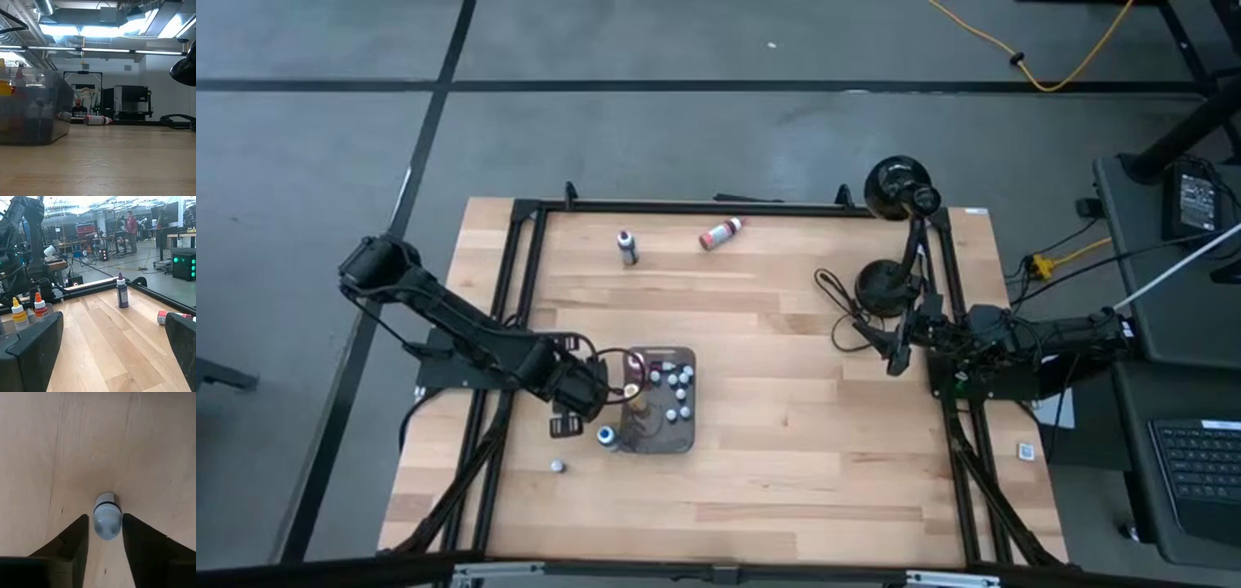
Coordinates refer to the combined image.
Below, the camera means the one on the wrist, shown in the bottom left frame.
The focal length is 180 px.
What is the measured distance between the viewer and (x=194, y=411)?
123 mm

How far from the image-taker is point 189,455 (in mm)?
131

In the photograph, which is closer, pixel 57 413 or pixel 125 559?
pixel 57 413

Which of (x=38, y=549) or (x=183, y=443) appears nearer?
(x=38, y=549)

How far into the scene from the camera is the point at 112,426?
125 mm

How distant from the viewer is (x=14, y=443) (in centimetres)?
12.8

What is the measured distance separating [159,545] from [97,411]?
0.10 m

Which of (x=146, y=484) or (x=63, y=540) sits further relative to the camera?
(x=146, y=484)

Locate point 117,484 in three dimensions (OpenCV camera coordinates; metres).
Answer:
(0.015, -0.004, 0.136)

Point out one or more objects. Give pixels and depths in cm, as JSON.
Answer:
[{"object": "tiny food coloring bottle", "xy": [106, 515], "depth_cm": 10.0}]

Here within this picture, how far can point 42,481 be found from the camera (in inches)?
5.33

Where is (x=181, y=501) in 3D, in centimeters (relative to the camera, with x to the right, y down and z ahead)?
(6.3, 0.9, 13.9)

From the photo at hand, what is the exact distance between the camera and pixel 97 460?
0.13 meters

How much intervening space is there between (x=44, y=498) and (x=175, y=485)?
0.10 metres

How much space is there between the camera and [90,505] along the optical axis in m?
0.14

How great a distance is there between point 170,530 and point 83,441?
9.8 cm

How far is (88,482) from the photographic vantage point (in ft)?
0.45

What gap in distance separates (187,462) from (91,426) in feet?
0.24
